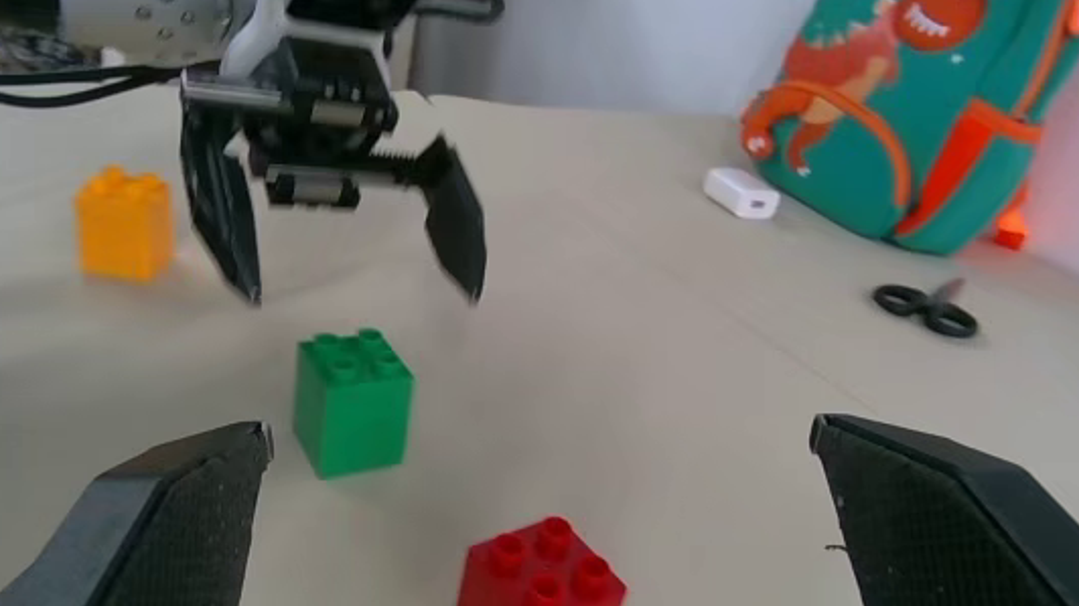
If the arms must not cross, with one working from the image's left and the other from its right, which object goes to the left arm, the red cube near 542,596 or the green cube near 351,382?
1) the green cube 2) the red cube
-> 1)
If the robot grabbed at the view's centre and missed the green cube near 351,382, on which side of the green cube near 351,382 did that attempt land, left or right?
1) left 2) right
-> 2)
